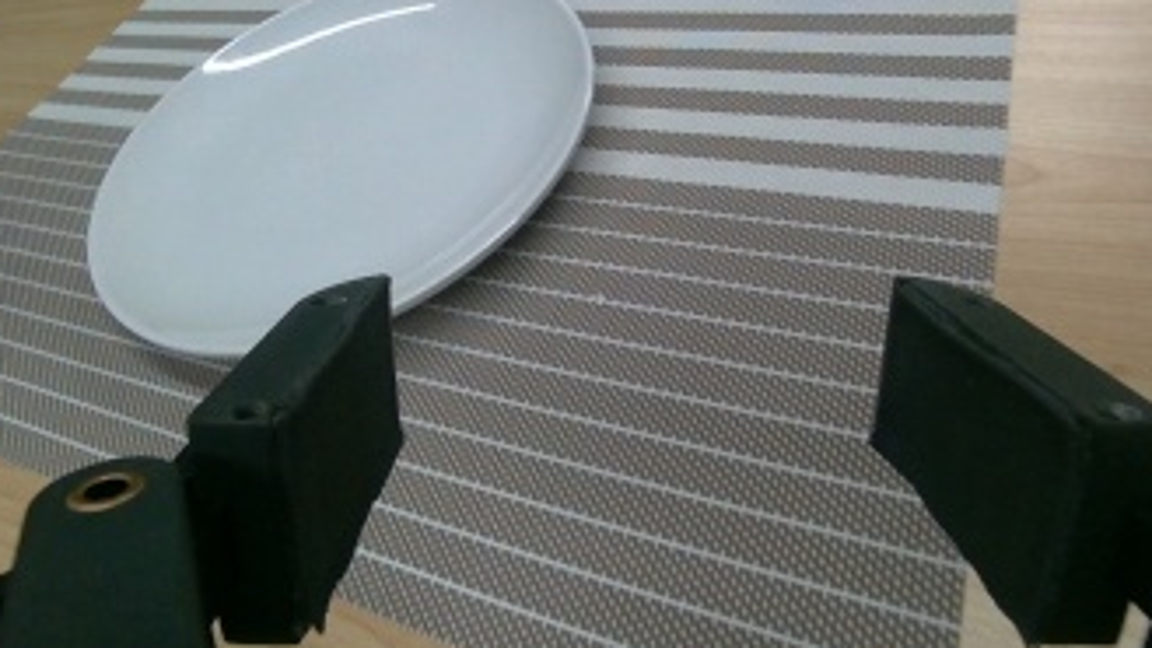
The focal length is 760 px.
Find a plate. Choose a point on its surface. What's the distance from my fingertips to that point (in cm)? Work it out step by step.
Where the fingertips would meet: pixel (636, 338), depth ~ 11.2 cm
Plate: pixel (344, 152), depth ~ 29.6 cm
Ahead = object depth - fingertip depth = 29.6 - 11.2 = 18.4 cm
Right of the fingertips ~ -9.9 cm
Down from the fingertips ~ -5.9 cm
Straight-line distance = sqrt(ahead**2 + right**2 + down**2) = sqrt(18.4**2 + (-9.9)**2 + (-5.9)**2) = 21.7 cm
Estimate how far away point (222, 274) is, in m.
0.27
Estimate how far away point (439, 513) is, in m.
0.20
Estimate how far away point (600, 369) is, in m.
0.21
